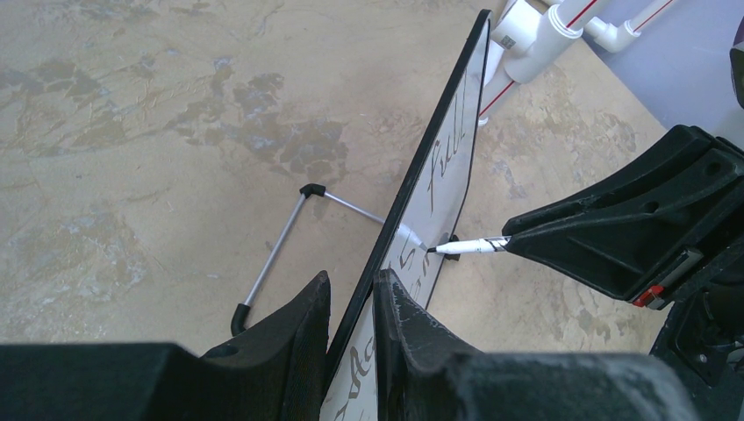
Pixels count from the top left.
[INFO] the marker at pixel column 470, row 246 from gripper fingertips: 13 cm
